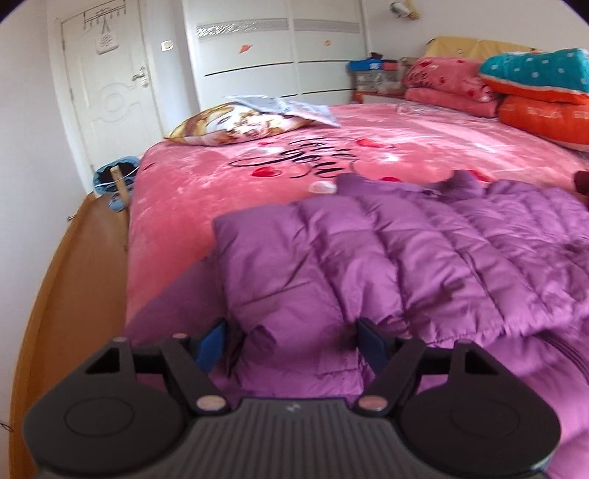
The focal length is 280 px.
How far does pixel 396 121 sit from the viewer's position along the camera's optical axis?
0.793 meters

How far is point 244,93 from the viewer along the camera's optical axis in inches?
72.20

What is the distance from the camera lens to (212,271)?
0.711 feet

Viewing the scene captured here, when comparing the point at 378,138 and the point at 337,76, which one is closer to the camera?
the point at 378,138

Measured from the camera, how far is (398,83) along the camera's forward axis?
166.8cm

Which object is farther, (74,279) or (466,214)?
(74,279)

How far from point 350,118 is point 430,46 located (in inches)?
57.30

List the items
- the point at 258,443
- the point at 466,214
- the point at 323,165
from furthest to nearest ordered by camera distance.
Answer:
the point at 323,165 > the point at 466,214 > the point at 258,443

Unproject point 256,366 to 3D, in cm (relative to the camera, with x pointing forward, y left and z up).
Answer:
(13.6, 2.0, -5.5)

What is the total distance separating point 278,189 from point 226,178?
0.111 metres

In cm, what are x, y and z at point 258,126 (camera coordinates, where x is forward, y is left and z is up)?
(61.8, 8.7, 33.0)

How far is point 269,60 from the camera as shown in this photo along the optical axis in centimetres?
175.3

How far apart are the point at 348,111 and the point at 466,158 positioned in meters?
0.720

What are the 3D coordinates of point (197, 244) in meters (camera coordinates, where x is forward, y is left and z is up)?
(0.279, 0.102, 0.017)

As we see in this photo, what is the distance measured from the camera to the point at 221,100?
178.3cm

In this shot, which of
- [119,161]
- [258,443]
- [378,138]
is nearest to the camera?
[258,443]

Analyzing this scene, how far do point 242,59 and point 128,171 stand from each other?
1.341 metres

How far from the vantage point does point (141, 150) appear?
212.7 centimetres

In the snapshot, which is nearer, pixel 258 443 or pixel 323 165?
pixel 258 443

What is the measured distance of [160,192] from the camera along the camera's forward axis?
43.2 cm

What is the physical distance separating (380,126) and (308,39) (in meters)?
1.811

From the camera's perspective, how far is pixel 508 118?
34.52 inches

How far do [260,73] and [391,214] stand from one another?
7.053 feet
